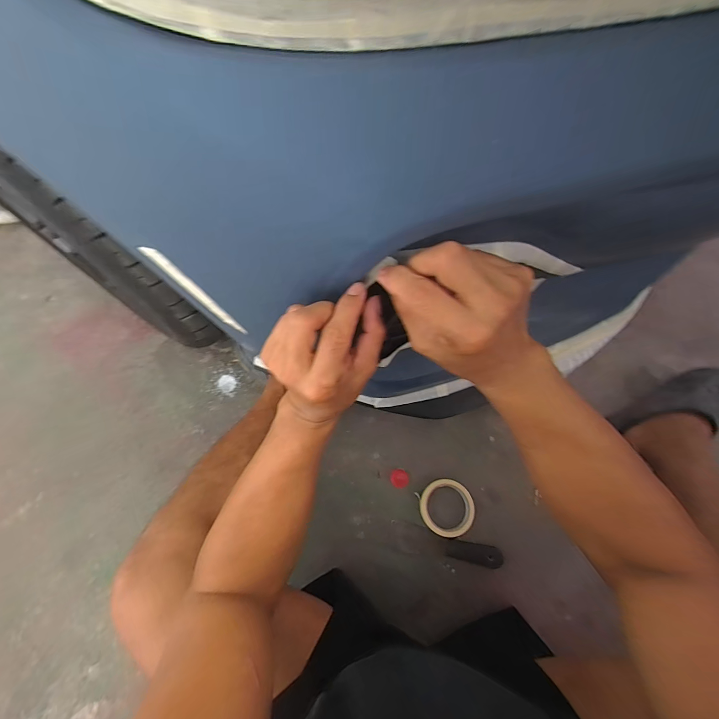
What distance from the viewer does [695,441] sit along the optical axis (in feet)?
2.018

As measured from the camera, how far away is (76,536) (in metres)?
0.625

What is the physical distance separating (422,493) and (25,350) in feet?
3.254

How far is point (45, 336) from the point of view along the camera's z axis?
816 mm

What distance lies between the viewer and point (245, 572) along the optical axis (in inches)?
11.36

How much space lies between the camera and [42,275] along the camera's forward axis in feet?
2.975

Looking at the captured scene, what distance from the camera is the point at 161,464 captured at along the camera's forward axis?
2.250 feet

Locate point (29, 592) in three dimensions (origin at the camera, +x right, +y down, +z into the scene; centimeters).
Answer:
(-59.8, 42.1, 59.6)

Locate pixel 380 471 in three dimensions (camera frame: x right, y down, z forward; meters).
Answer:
(0.042, 0.226, 0.668)

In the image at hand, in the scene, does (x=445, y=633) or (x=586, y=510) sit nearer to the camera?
(x=586, y=510)

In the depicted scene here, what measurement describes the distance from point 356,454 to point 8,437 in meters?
0.759

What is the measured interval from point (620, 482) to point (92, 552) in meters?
0.831

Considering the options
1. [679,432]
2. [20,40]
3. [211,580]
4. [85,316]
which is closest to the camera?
[20,40]

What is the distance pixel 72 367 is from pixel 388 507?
79.4 centimetres

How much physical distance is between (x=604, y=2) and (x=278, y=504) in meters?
0.399

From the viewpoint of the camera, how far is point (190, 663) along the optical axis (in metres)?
0.223

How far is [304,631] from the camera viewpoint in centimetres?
40.8

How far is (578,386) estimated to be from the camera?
0.823 metres

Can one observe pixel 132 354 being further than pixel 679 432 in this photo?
Yes

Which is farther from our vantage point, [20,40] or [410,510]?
[410,510]

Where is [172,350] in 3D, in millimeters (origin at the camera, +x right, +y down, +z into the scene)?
(-443, -22, 780)

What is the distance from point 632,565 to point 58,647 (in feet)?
2.830

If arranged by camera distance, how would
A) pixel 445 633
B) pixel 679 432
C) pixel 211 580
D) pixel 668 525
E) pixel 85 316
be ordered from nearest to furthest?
pixel 668 525, pixel 211 580, pixel 445 633, pixel 679 432, pixel 85 316
